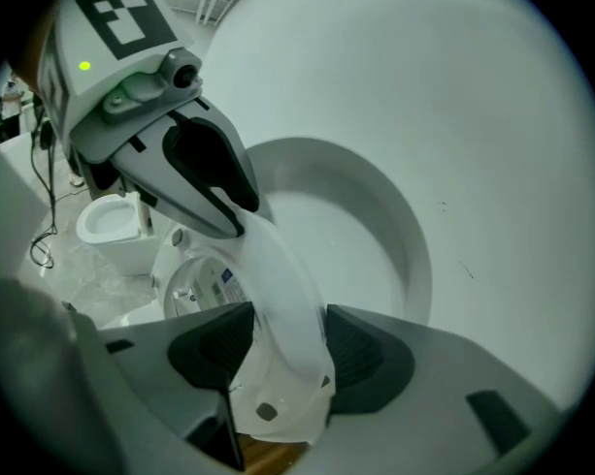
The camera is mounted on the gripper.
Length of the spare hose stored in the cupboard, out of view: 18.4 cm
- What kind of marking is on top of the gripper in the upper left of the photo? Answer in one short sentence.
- It has a black and white blocky square pattern, like a fiducial marker.
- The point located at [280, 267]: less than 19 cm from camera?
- Yes
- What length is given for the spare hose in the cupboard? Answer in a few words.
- 18.4 cm
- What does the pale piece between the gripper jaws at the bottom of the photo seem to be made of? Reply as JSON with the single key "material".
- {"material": "plastic"}
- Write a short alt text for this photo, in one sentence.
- A wrist-camera view of grey gripper jaws with black pads around a white plastic-looking piece, beside a large smooth white surface.
